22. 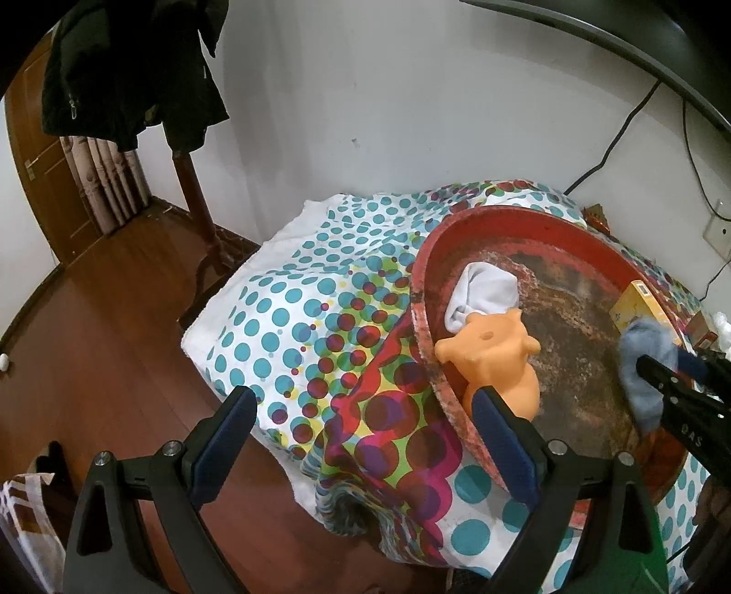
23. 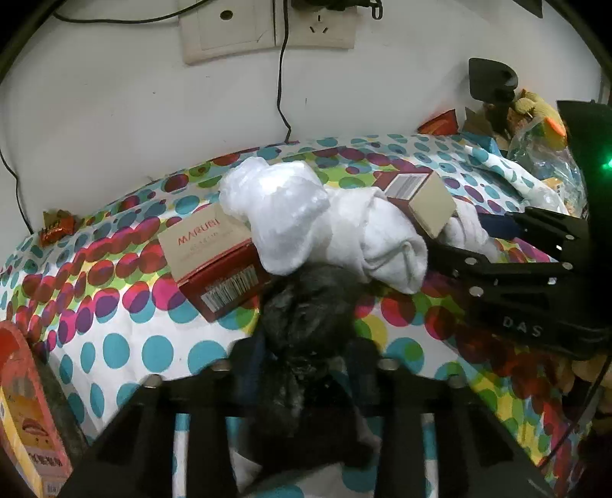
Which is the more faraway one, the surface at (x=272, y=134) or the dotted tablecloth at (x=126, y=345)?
I think the surface at (x=272, y=134).
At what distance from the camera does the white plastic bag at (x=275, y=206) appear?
That's 87 mm.
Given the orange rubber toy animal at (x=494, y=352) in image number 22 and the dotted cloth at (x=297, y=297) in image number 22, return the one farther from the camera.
I think the dotted cloth.
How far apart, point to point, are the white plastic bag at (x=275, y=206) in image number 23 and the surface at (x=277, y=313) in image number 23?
Approximately 49 mm.
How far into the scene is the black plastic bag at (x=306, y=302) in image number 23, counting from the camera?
I'd say 105 mm.
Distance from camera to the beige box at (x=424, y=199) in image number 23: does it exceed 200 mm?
no
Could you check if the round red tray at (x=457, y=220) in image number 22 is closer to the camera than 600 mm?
yes
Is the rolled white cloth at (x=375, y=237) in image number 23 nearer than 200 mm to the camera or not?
yes
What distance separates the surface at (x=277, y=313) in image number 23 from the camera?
Approximately 106 mm.
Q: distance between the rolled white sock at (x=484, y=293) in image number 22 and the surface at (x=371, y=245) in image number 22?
It comes to 342 mm.
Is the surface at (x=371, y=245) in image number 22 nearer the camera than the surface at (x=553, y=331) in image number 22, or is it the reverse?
That would be the surface at (x=553, y=331) in image number 22.
